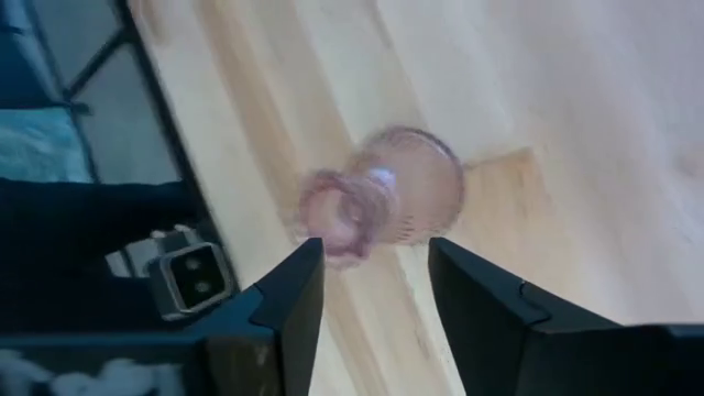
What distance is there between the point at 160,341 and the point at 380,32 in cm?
20.2

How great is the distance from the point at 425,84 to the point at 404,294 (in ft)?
0.412

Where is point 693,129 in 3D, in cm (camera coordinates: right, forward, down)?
(14.3, 14.7, -2.8)

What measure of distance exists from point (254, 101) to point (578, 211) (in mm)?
209

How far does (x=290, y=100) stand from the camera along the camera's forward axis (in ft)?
0.782

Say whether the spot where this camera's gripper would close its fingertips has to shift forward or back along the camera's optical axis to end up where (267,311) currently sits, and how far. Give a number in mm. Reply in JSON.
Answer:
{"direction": "back", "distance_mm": 46}

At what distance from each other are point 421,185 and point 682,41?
0.411ft

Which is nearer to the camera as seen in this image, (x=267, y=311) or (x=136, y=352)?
(x=136, y=352)

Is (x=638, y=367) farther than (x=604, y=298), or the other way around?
(x=604, y=298)

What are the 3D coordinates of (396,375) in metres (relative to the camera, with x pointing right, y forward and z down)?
(0.030, 0.235, 0.119)

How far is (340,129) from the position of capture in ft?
0.736

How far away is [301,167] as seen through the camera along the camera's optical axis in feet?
0.797

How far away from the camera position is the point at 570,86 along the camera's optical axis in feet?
0.540

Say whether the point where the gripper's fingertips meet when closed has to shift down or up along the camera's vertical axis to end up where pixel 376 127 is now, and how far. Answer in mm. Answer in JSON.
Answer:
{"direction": "up", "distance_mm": 59}

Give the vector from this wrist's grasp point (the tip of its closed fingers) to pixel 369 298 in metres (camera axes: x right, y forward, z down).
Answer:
(0.001, 0.126, 0.049)

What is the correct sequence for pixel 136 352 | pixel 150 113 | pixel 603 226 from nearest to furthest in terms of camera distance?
pixel 136 352 → pixel 603 226 → pixel 150 113

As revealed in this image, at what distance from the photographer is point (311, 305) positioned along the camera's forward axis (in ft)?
0.275

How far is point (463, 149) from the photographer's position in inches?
7.55

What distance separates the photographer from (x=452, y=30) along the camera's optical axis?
0.605 feet

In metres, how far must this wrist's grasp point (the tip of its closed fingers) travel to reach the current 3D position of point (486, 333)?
0.041

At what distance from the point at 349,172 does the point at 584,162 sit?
126 mm

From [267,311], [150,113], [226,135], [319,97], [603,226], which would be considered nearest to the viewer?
[267,311]

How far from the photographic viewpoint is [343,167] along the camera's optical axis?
228 mm

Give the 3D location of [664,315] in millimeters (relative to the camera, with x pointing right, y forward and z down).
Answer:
(144, 162, 55)

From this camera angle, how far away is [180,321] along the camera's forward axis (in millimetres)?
254

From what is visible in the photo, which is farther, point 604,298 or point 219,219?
point 219,219

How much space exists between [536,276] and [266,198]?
0.592 feet
